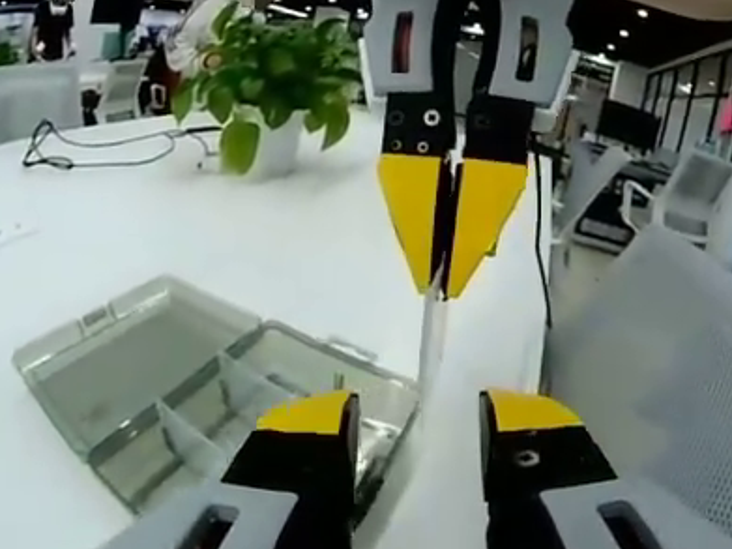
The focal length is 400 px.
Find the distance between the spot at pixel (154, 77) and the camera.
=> Maybe 307.1 cm.
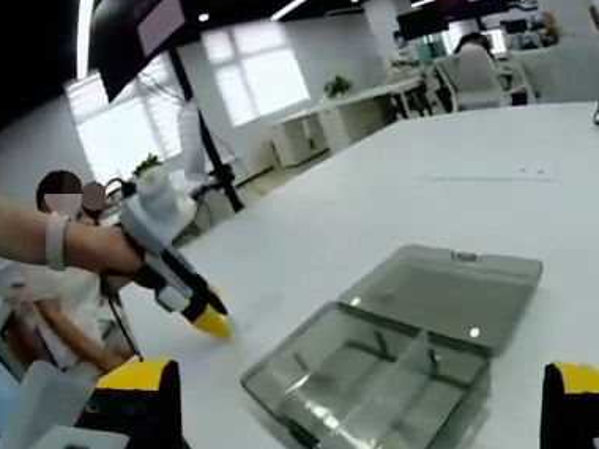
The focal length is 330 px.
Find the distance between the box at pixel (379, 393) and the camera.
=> Maybe 23.5 cm.
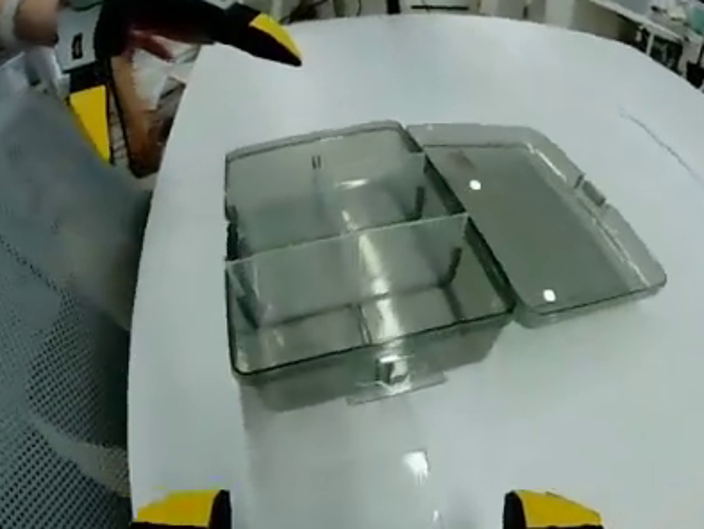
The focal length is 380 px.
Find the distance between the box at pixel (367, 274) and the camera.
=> Maybe 18.8 cm.
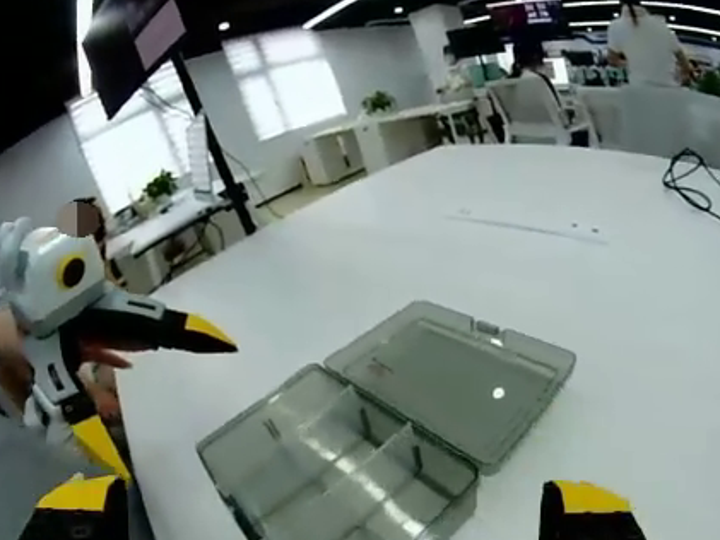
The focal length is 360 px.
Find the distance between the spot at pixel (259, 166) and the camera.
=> Maybe 478.6 cm.
